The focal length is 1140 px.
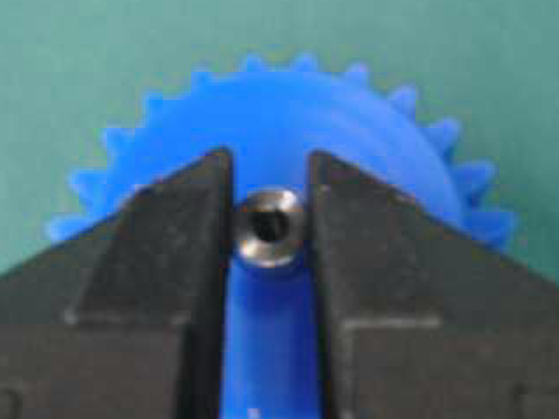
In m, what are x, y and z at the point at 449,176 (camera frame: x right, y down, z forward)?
(0.026, -0.005, 0.174)

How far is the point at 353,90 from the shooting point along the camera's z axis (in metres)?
0.181

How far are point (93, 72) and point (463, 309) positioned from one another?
0.497 ft

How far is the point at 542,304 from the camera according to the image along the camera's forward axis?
100 millimetres

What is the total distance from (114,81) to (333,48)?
46 mm

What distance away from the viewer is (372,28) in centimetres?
23.7

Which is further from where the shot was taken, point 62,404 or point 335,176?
point 335,176

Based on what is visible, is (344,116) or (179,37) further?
(179,37)

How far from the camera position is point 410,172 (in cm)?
17.4

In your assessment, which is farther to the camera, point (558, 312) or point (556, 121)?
point (556, 121)

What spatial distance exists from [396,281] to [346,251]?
0.040 ft

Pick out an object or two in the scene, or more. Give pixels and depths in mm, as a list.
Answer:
- shaft (270, 228): 160 mm

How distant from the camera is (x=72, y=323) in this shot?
3.79 inches

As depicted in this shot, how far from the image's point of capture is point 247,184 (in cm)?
17.5

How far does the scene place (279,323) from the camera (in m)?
0.167

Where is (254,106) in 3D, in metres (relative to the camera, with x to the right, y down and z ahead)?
(-0.004, -0.016, 0.181)

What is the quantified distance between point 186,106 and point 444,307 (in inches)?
3.52

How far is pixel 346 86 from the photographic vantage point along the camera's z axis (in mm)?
181
